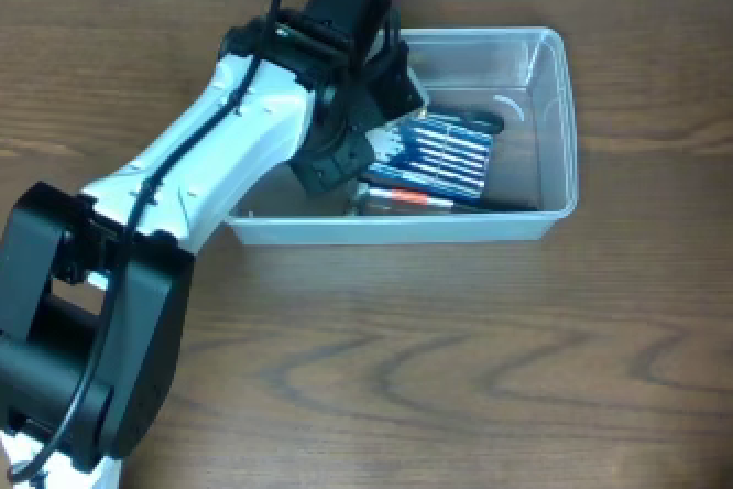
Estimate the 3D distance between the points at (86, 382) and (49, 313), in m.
0.045
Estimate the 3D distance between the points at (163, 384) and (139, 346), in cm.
6.7
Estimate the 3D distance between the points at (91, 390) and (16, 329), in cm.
4.9
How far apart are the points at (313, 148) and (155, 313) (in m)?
0.315
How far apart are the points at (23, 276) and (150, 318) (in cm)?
7.0
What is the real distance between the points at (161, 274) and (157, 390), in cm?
9.0
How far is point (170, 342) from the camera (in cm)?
52.2
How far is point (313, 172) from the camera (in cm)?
82.3
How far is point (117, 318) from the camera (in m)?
0.487
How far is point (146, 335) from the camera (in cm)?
48.4
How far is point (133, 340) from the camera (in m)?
0.487
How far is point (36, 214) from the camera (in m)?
0.491
